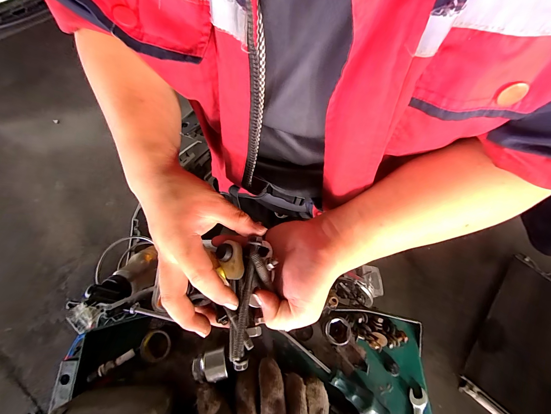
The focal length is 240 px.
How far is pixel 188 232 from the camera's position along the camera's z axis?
0.21m

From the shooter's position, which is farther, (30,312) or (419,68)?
(30,312)

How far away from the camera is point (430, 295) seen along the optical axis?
1.21 meters

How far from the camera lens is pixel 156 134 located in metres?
0.25

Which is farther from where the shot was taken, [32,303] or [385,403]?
[32,303]

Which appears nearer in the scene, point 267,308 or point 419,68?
point 419,68

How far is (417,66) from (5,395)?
72.59 inches

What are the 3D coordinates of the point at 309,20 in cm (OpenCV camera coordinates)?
(2.4, -12.8, 16.7)

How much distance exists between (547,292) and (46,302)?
2.49m

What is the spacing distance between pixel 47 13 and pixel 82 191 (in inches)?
44.80

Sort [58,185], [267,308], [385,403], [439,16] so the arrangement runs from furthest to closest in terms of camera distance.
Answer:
[58,185]
[385,403]
[267,308]
[439,16]

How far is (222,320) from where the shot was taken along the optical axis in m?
0.23

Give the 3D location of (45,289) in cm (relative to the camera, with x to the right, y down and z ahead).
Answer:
(-118.0, 42.3, 124.3)

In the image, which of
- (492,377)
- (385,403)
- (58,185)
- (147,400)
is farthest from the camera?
(58,185)

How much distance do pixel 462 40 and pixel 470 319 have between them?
1431 mm

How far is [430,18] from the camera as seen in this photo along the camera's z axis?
5.07 inches

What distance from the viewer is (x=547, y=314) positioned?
118.5 cm

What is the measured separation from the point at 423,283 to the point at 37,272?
1.99 m

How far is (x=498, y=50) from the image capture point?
0.14 meters

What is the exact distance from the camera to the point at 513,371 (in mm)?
1085

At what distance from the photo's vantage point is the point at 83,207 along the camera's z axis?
1373mm

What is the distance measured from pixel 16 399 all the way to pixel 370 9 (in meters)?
1.82

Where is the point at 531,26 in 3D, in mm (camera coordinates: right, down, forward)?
(132, -93, 125)
